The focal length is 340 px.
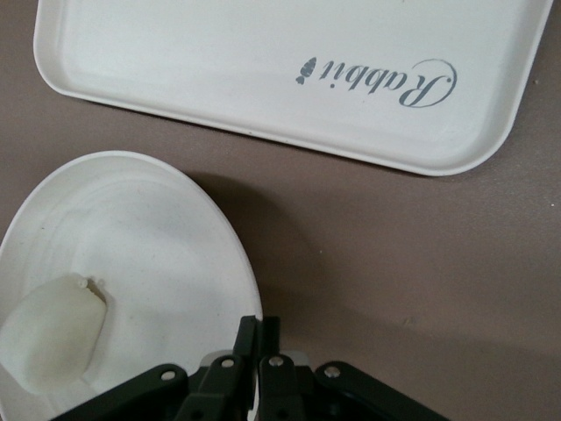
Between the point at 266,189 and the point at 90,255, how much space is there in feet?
0.406

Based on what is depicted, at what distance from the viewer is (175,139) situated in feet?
0.740

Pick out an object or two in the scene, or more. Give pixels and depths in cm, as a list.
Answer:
- pale bun (53,338): 18.1 cm
- round cream plate (150,237): 20.9 cm
- rectangular cream tray (263,53): 20.4 cm

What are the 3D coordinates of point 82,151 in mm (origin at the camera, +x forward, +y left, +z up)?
(245, 145, 44)

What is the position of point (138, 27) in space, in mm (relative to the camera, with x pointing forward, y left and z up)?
(225, 96, 123)

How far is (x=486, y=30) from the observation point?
0.575ft

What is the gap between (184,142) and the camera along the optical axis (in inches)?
8.82

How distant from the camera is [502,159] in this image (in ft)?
0.588

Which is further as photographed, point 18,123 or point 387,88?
point 18,123

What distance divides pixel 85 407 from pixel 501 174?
0.679 feet

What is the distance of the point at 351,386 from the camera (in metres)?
0.101

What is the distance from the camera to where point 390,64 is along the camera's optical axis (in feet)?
0.615

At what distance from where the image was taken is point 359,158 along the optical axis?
0.190 metres

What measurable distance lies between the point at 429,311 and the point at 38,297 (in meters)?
0.222

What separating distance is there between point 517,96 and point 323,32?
0.108 m

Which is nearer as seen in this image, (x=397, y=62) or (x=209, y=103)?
(x=397, y=62)

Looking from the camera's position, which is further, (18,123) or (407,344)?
(18,123)

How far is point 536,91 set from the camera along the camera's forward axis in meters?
0.174
